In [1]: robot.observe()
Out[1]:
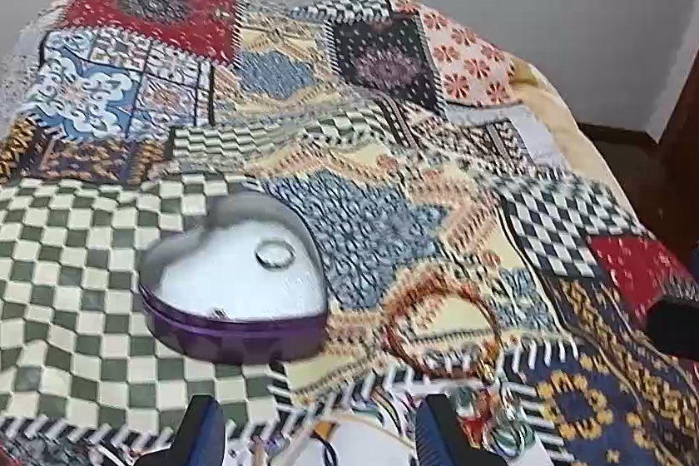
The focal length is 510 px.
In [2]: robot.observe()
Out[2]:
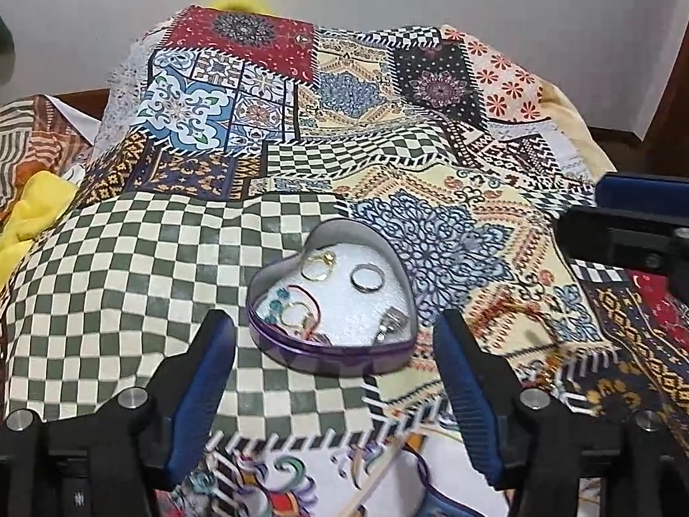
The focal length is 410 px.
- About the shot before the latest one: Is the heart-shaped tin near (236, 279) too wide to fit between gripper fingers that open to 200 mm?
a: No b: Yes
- a: No
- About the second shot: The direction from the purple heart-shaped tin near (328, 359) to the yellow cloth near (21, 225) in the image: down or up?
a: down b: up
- b: up
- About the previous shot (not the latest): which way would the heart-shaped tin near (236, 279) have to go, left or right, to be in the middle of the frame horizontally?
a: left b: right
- b: right
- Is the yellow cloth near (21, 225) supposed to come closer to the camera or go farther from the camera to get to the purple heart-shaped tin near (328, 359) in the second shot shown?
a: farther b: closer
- b: closer
